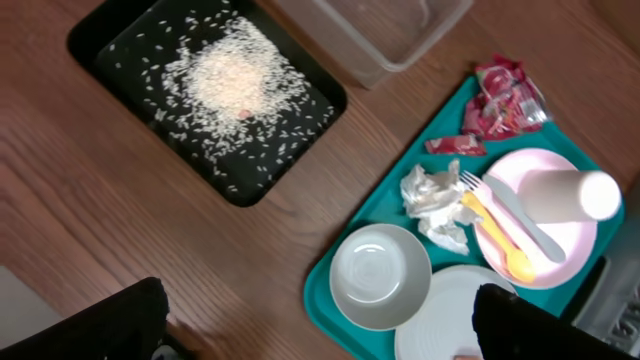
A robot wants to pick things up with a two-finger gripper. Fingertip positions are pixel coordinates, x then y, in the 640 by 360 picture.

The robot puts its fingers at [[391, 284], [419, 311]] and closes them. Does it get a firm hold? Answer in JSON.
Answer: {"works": true}

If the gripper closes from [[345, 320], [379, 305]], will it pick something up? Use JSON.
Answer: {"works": false, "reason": "slips"}

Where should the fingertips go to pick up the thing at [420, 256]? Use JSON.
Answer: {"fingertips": [[393, 251], [413, 228]]}

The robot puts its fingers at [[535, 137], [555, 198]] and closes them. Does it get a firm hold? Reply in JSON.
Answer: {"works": false, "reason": "finger_hits_object"}

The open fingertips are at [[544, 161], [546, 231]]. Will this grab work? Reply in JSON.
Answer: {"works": false, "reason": "slips"}

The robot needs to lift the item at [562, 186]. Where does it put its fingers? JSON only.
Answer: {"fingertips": [[568, 230], [572, 162]]}

